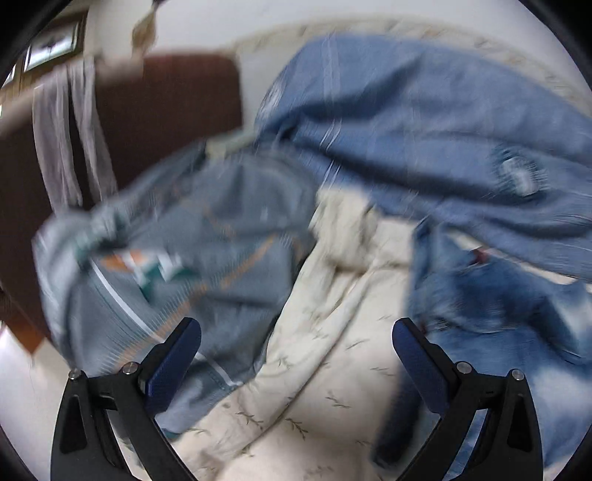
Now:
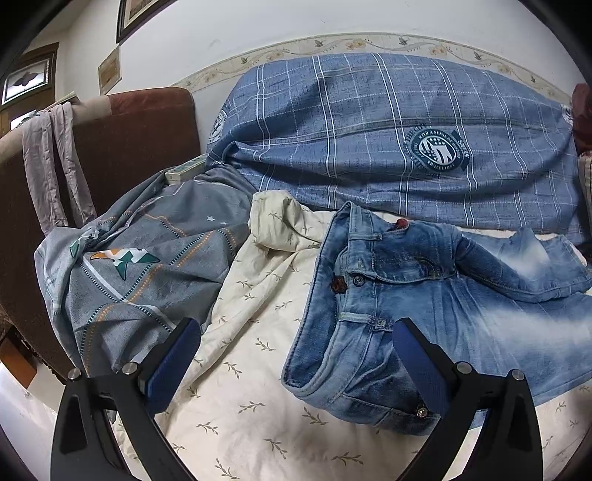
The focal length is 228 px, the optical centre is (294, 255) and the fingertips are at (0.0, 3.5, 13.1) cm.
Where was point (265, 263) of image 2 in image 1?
[332, 283]
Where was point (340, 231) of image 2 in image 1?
[421, 258]
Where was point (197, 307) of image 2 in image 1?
[251, 343]
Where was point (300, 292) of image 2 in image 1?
[377, 330]
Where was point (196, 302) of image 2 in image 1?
[251, 338]
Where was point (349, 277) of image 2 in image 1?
[431, 319]
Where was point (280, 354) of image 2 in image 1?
[356, 412]
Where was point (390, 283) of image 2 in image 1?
[470, 332]
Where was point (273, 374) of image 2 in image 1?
[347, 437]
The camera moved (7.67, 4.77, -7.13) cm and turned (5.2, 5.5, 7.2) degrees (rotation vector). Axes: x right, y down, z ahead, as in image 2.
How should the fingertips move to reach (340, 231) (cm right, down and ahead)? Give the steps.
Same point in image 1: (421, 258)
Lens distortion: too large to triangulate
Estimated depth ≈ 37.4 cm
Right of the camera ≈ 7.7 cm
Down from the camera ≈ -3.9 cm
From the fingertips = (right, down, depth) - fingertips = (7.7, -3.9, 37.4) - (0.0, 3.5, 13.1) = (7.7, -7.4, 24.3) cm
If I closed now, would that point be between the fingertips? no
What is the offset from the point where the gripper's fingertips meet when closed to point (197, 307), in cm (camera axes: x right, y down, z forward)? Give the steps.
Same point in image 1: (251, 343)
Lens distortion: small
With the camera's turn undone = (251, 343) rotated by (-5.2, -5.5, -7.2) degrees = (239, 376)
Parallax in y = 376 - 307 = 69 px
Pixels from centre = 376 - 255 = 121 px
Depth = (focal length · move down - pixels from centre · move ahead) / parallax = (228 · 4.77 - 121 · (-7.13)) / 69 = (1087.56 - (-862.73)) / 69 = 1950.29 / 69 = 28.3 cm
Right of the camera ≈ -13.2 cm
Down from the camera ≈ 7.1 cm
From the fingertips = (right, down, depth) - fingertips = (-13.2, 7.1, 28.3) - (0.0, 3.5, 13.1) = (-13.2, 3.6, 15.2) cm
If I closed now, would that point be between the fingertips? no
